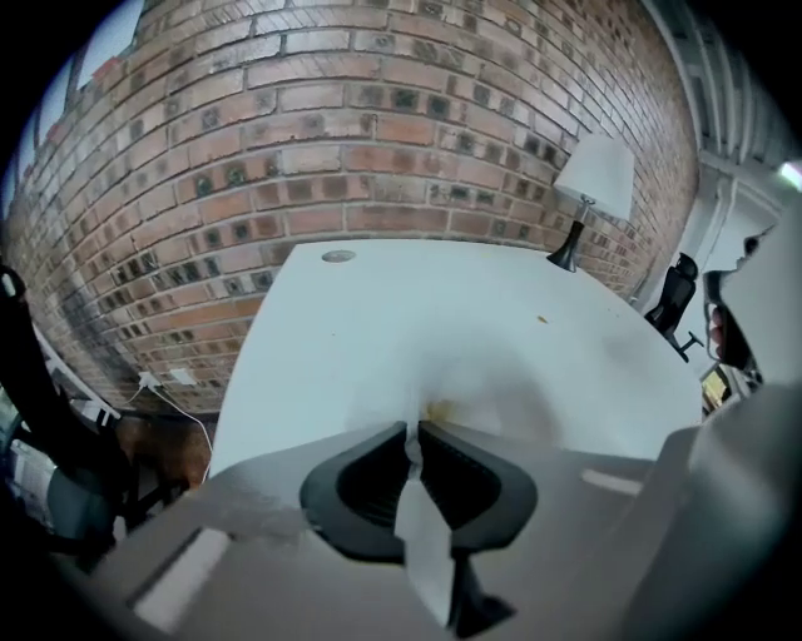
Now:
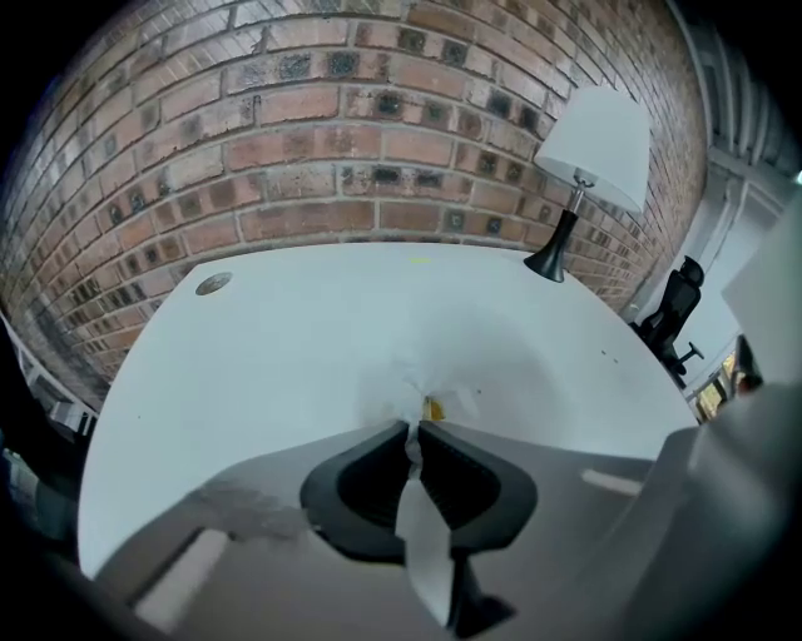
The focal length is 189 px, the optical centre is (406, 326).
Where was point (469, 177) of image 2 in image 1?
[510, 197]
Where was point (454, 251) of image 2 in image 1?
[501, 249]
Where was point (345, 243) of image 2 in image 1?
[426, 239]
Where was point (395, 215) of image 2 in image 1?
[461, 222]
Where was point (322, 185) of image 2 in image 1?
[416, 195]
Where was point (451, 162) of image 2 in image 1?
[500, 186]
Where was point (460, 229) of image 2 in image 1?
[502, 234]
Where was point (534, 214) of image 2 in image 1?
[551, 223]
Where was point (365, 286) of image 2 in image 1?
[464, 265]
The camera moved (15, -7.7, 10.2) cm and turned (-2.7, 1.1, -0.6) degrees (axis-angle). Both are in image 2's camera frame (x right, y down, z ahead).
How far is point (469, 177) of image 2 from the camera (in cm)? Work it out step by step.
Match in image 1: (510, 197)
Lens distortion: too large to triangulate
Estimated depth: about 28.7 cm
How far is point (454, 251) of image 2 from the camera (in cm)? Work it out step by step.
Match in image 1: (501, 249)
Lens distortion: too large to triangulate
Estimated depth: about 33.8 cm
